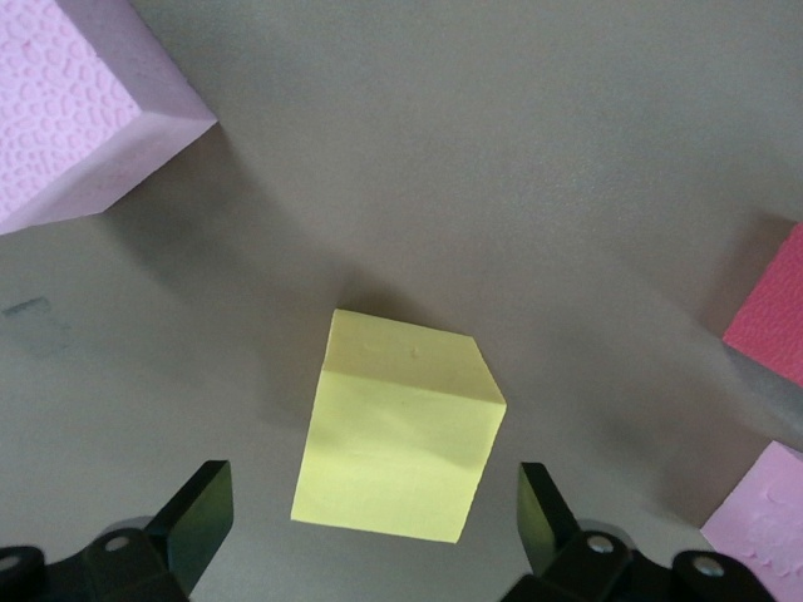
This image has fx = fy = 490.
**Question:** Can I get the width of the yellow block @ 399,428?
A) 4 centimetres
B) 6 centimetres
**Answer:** B) 6 centimetres

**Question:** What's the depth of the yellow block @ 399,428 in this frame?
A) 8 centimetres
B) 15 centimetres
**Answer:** B) 15 centimetres

